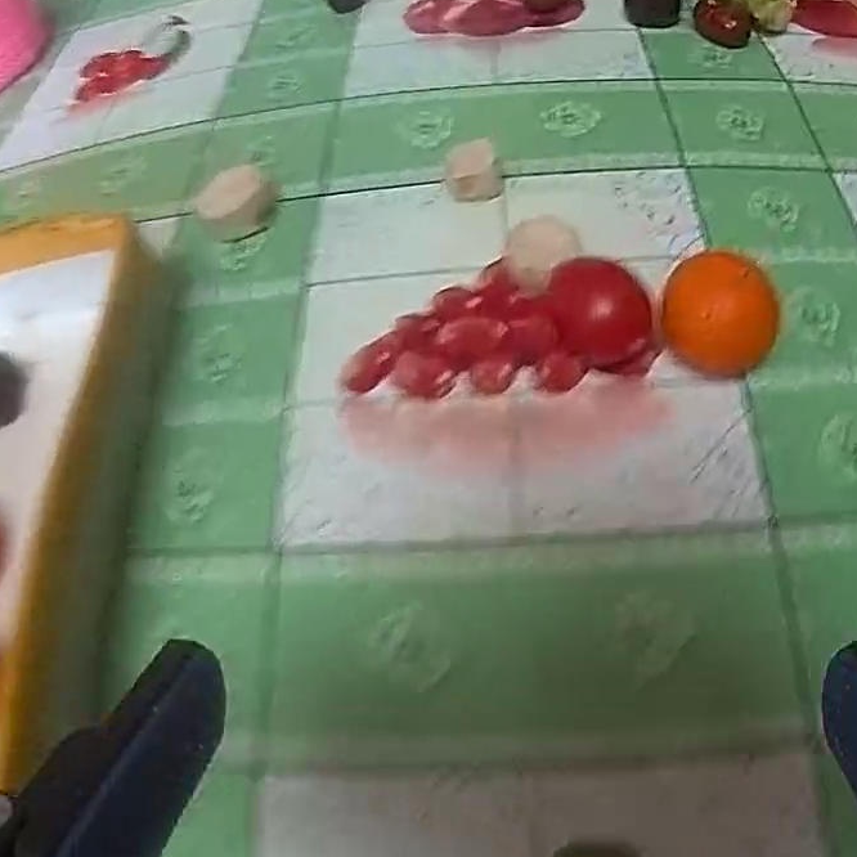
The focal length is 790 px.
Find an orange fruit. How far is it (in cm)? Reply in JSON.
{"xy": [722, 314], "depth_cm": 20.8}
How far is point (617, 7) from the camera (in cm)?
34.6
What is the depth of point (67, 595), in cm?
16.8
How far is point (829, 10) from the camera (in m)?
0.34
